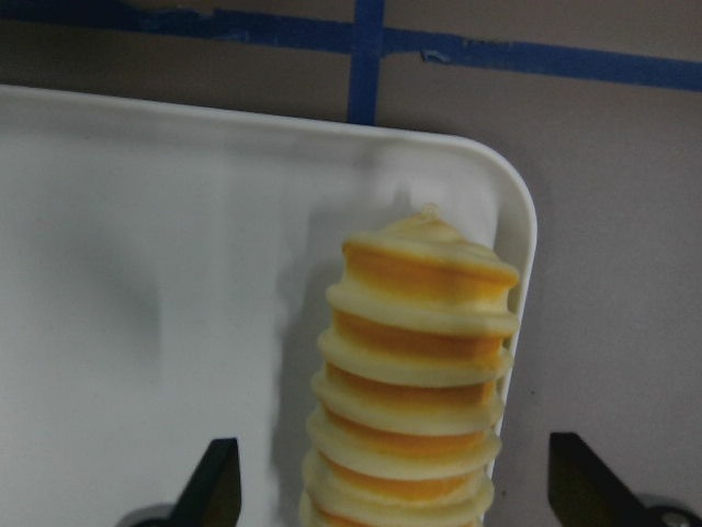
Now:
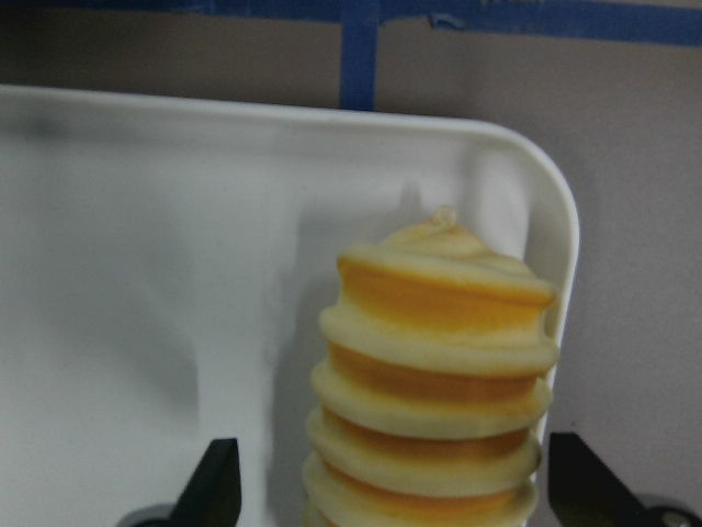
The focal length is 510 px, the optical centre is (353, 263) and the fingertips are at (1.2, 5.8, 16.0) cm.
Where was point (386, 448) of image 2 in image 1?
[379, 395]
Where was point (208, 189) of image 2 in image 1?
[235, 185]
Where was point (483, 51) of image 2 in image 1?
[464, 81]
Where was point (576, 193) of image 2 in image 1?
[535, 198]
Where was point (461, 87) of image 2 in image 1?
[445, 109]
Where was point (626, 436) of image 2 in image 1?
[577, 404]
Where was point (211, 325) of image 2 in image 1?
[231, 301]
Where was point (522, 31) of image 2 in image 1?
[495, 66]
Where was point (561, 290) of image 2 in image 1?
[521, 275]
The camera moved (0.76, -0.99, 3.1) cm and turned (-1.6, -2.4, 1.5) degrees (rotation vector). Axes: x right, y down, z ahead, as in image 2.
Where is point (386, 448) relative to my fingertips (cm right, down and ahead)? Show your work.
In image 1: (379, 395)
Lens distortion: small
Without the rotation = (379, 395) rotated by (1.6, 2.4, -1.5) degrees = (403, 379)
Shift in y = 379 - 448 = -69 px
Pixels from centre = 379 - 263 = 116 px
Depth = (focal length * move down - pixels from centre * move ahead) / shift = (510 * (-0.99) - 116 * 3.1) / (-69) = (-504.9 - 359.6) / (-69) = -864.5 / (-69) = 12.5 cm
Right of the camera = (x - centre x) * depth / focal length = (386 - 353) * 12.5 / 510 = 0.8 cm
Down from the camera = (y - centre y) * depth / focal length = (448 - 263) * 12.5 / 510 = 4.5 cm
From the fingertips = (right, down, depth) - fingertips = (0.8, 4.5, 12.5) - (1.2, 5.8, 16.0) = (-0.4, -1.3, -3.5) cm
Between the fingers? maybe
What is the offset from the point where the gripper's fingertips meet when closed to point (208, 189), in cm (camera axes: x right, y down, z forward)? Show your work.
In image 1: (235, 185)
Lens distortion: small
Without the rotation = (235, 185) rotated by (1.6, 2.4, -1.5) degrees = (255, 174)
Shift in x = 255 - 208 = 47 px
Pixels from centre = 255 - 353 = -98 px
Depth = (focal length * move right - pixels from centre * move ahead) / shift = (510 * 0.76 - (-98) * 3.1) / 47 = (387.6 - (-303.8)) / 47 = 691.4 / 47 = 14.7 cm
Right of the camera = (x - centre x) * depth / focal length = (208 - 353) * 14.7 / 510 = -4.2 cm
Down from the camera = (y - centre y) * depth / focal length = (189 - 263) * 14.7 / 510 = -2.1 cm
From the fingertips = (right, down, depth) - fingertips = (-4.2, -2.1, 14.7) - (1.2, 5.8, 16.0) = (-5.4, -7.9, -1.3) cm
Between the fingers? no
